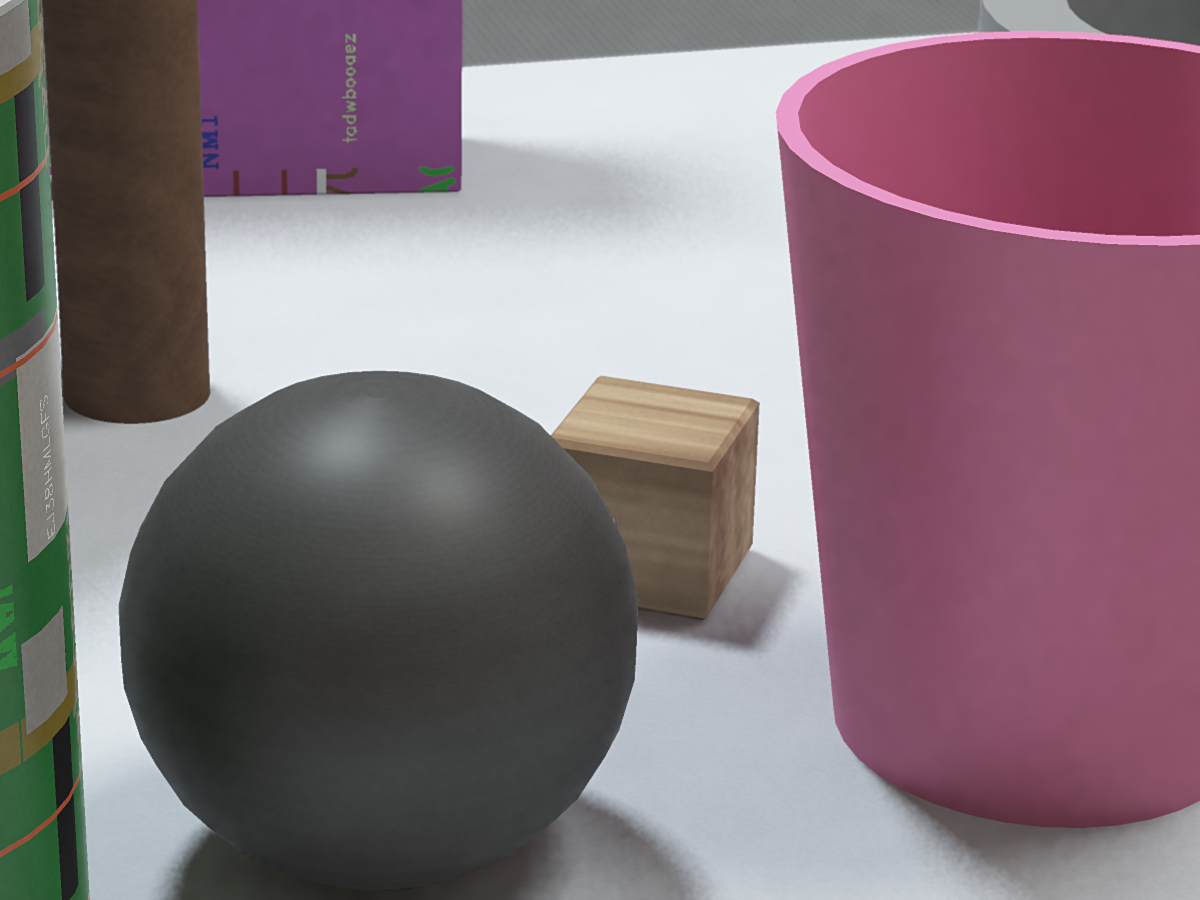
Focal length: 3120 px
Tell me if the cup at x=1006, y=414 is nearer to the camera than 24 cm. Write 1 for yes and 0 for no. Answer: 0
Is the cube at x=671, y=483 in front of the ball at x=378, y=630, as seen from the camera? Write 1 for yes and 0 for no. Answer: 0
which one is more distant the surface at x=505, y=197 or the surface at x=563, y=748 Answer: surface at x=505, y=197
